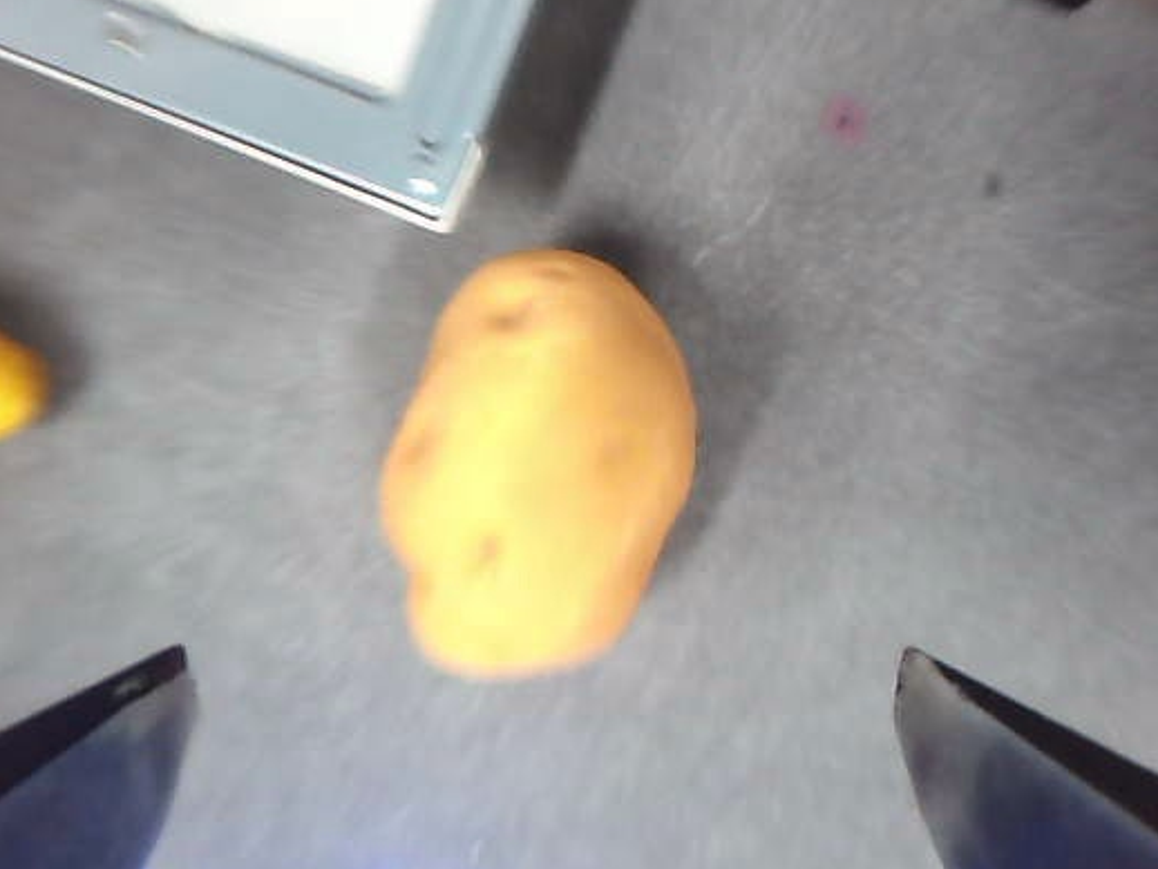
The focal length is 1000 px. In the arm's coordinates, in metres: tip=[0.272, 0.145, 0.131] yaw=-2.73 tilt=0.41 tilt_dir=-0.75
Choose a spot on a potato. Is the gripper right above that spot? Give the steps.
Potato: at (539, 465)
Going straight down, the gripper lands at: (607, 606)
Offset right in the image ≈ -0.013 m
Offset up in the image ≈ 0.030 m
Image right, in the arm's axes = (cos(yaw), sin(yaw)) = (cos(-2.73), sin(-2.73)) = (-0.916, -0.400)
Image up, in the arm's axes = (-sin(yaw), cos(yaw)) = (0.400, -0.916)
Move = offset right × image right + offset up × image up = -0.013 × (-0.916, -0.400) + 0.030 × (0.400, -0.916) = (0.024, -0.022) m
New position = tip + move = (0.272, 0.145) + (0.024, -0.022) = (0.296, 0.123) m
Length of the move = √(0.024² + (-0.022)²) = 0.033 m
Lined up (within 0.02 m)? 0.033 ≥ 0.02, so no
